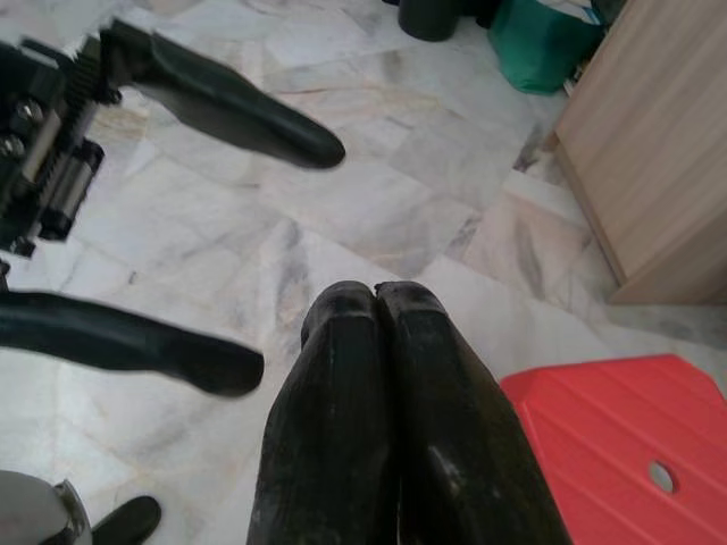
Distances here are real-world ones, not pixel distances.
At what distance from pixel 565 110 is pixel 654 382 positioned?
97.6cm

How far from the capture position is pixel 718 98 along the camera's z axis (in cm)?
85.8

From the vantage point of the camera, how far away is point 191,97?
0.491 ft

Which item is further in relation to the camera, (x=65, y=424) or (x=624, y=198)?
(x=624, y=198)

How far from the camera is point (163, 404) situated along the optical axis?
2.783ft

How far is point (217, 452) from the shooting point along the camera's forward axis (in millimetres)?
818

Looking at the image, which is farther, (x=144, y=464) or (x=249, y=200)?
(x=249, y=200)

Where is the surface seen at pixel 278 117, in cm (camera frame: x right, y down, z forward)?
(-2.8, -5.1, 15.3)

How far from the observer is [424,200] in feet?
4.012

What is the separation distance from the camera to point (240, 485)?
79.4 cm

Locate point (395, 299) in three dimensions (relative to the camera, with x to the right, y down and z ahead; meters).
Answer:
(0.006, 0.005, 0.083)

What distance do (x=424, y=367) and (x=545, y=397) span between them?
498 mm

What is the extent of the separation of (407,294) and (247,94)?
10.2 cm

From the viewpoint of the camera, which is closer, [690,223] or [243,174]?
[690,223]

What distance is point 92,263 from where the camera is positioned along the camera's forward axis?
0.996 m

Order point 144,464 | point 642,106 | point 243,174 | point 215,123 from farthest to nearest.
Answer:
point 243,174, point 642,106, point 144,464, point 215,123

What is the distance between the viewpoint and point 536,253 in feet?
3.869

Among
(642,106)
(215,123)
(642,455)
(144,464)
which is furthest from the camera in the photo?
(642,106)

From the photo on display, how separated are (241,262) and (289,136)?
0.923 m

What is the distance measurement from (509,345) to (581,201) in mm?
498

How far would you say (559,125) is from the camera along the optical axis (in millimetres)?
1318

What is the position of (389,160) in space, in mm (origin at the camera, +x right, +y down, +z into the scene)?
(75, -306, 1288)
